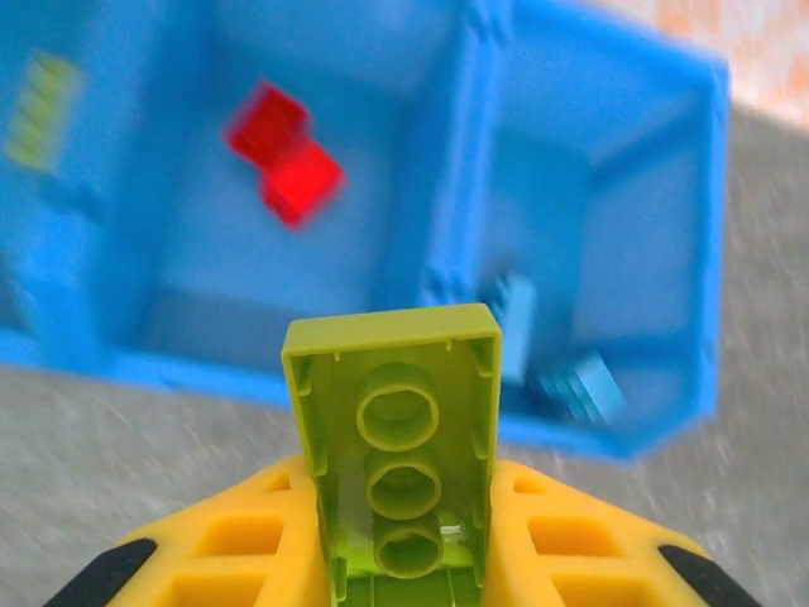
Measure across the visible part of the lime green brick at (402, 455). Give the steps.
True size ~ 3.1 cm
Endpoints: (305, 455), (494, 455)
Apparent size = 494 - 305 = 189 px
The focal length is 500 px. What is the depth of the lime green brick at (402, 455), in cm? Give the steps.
Distance = focal length * true size / apparent size = 500 * 3.1 / 189 = 8.2 cm
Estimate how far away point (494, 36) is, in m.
0.246
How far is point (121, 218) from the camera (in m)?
0.209
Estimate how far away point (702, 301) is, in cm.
26.1
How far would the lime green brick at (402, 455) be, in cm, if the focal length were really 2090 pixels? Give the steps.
Distance = focal length * true size / apparent size = 2090 * 3.1 / 189 = 34.3 cm
